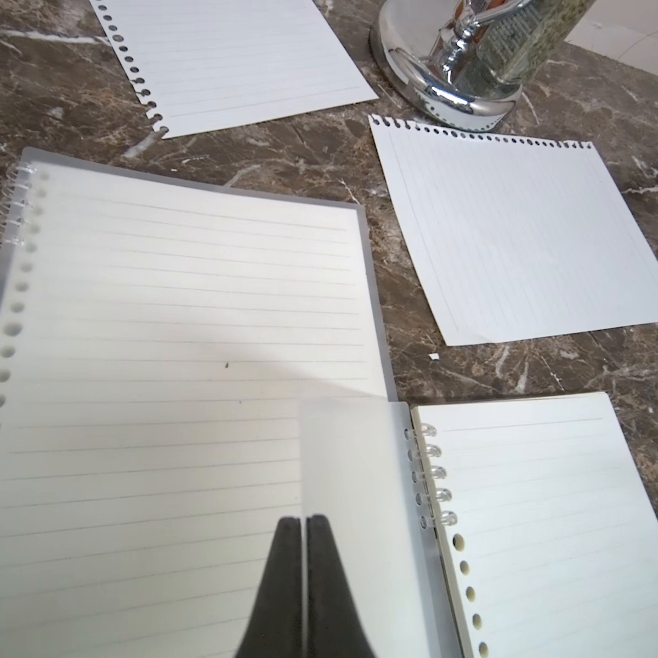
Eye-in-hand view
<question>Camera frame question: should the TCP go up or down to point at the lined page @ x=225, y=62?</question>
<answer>up</answer>
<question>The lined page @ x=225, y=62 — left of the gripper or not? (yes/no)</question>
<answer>yes</answer>
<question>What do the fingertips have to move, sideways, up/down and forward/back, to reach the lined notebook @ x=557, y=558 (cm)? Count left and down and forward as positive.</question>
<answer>(-13.2, 9.6, 5.6)</answer>
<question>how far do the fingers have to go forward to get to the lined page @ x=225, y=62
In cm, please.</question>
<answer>25.1</answer>
